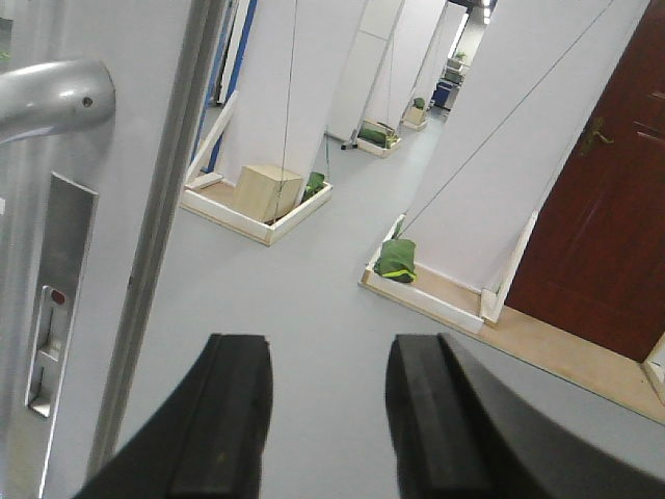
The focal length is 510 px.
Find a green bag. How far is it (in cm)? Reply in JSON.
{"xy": [396, 265], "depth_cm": 247.5}
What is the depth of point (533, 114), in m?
2.527
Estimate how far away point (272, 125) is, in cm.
290.9
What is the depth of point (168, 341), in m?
1.699
